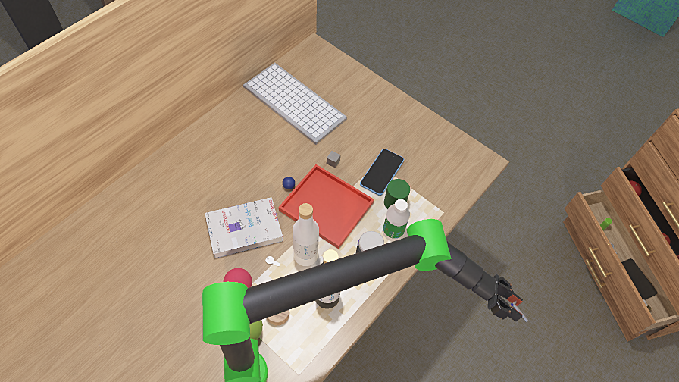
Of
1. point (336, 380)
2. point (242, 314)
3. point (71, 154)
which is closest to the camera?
point (242, 314)

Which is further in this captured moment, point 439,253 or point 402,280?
point 402,280

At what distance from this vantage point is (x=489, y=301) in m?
1.021

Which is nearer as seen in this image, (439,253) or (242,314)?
(242,314)

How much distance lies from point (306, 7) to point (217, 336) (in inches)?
44.57

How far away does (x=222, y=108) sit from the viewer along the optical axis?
5.113ft

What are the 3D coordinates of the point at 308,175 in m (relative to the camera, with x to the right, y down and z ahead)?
(-0.082, -0.041, 1.432)

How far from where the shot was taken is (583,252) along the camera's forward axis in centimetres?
223.1

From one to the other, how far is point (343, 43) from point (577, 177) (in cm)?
134.5

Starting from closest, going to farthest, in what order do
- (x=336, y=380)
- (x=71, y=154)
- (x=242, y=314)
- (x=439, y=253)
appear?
(x=242, y=314) → (x=439, y=253) → (x=71, y=154) → (x=336, y=380)

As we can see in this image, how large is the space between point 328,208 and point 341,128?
0.271m

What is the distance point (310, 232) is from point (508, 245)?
134.8 cm

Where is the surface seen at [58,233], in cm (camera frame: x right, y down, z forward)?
(-69.5, 10.4, 132.8)

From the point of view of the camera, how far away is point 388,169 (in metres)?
1.467

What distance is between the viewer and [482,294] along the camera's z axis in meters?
1.018

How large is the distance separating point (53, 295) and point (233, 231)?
1.422 feet

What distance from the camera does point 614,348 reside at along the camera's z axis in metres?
2.067

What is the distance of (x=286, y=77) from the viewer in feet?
5.286

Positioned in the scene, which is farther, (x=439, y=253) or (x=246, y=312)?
(x=439, y=253)

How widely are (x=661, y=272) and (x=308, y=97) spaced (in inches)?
53.91

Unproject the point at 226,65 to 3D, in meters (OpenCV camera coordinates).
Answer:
(-0.314, -0.348, 1.487)

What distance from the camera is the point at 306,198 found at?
141.2 centimetres

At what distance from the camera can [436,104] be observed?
104.64 inches
